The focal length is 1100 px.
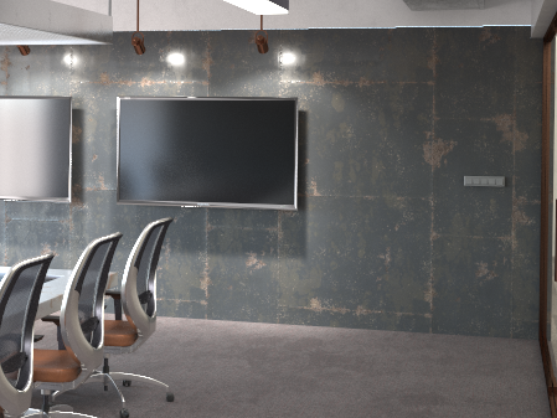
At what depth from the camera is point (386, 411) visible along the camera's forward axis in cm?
688

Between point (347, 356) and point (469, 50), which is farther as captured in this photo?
point (469, 50)

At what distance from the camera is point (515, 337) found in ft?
30.3

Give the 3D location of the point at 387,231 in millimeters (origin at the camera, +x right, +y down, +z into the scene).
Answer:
(906, 182, 9360)

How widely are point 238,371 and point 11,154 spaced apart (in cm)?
337

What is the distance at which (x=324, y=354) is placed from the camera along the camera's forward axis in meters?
8.45

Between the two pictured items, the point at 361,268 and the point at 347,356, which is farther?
the point at 361,268

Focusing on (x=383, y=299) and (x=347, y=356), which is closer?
(x=347, y=356)

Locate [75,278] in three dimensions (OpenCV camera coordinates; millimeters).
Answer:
(-1046, 358, 5626)

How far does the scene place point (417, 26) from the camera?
917 centimetres

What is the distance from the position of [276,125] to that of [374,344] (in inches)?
78.1

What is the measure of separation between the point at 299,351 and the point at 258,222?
147 centimetres

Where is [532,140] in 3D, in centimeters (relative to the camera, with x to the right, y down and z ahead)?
(204, -56, 908)

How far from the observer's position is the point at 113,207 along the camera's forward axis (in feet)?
32.2

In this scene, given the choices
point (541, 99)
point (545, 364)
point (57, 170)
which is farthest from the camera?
point (57, 170)

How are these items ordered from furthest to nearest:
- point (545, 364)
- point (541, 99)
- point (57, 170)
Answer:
1. point (57, 170)
2. point (541, 99)
3. point (545, 364)

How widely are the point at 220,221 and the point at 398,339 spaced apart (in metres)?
1.83

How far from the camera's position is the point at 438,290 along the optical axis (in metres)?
9.32

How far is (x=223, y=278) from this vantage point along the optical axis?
9.67 meters

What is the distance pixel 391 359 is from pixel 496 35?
2.78 metres

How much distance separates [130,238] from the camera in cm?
981

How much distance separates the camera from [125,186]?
31.6 ft

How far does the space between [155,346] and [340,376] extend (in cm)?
159
